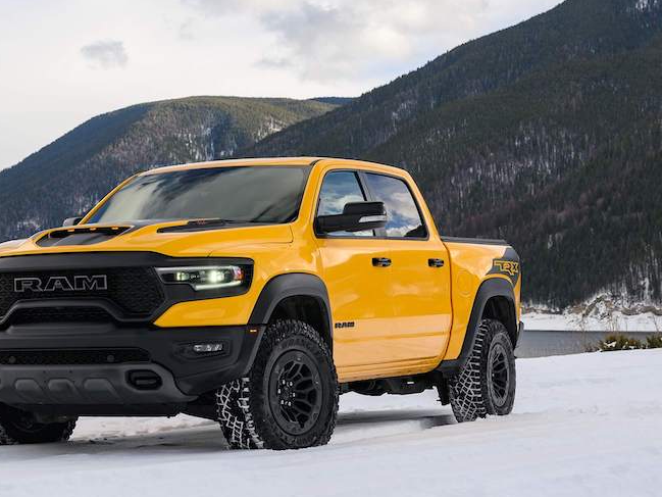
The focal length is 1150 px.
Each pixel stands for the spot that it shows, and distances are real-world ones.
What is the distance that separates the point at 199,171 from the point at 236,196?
558 mm

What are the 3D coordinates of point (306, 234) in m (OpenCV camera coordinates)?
(-0.16, -0.09, 7.31)

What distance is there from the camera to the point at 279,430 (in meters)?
6.78

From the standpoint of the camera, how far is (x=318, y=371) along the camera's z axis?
7.14m

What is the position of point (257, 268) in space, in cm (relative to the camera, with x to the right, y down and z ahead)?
(-43, 12, 675)

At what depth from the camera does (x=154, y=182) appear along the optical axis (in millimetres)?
8370

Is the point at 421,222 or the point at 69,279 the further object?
the point at 421,222

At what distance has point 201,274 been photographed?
6551mm

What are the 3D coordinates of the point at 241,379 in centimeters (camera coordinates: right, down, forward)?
(-53, 76, 670)

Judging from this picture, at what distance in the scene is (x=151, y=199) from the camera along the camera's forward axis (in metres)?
8.09

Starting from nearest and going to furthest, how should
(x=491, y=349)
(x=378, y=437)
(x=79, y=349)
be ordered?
1. (x=79, y=349)
2. (x=378, y=437)
3. (x=491, y=349)

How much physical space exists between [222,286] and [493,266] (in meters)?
3.62

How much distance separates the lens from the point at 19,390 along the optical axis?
6662mm

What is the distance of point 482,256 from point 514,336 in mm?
1024

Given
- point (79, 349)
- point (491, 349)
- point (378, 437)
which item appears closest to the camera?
point (79, 349)

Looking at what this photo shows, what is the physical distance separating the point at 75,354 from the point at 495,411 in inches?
164

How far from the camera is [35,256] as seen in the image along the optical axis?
21.8ft

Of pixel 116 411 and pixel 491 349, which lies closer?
pixel 116 411

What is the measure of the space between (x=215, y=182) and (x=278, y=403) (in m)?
1.86

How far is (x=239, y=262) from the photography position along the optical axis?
21.9 feet

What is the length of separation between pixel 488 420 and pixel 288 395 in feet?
8.04

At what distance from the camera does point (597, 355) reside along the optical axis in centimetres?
1879

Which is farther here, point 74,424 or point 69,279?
point 74,424
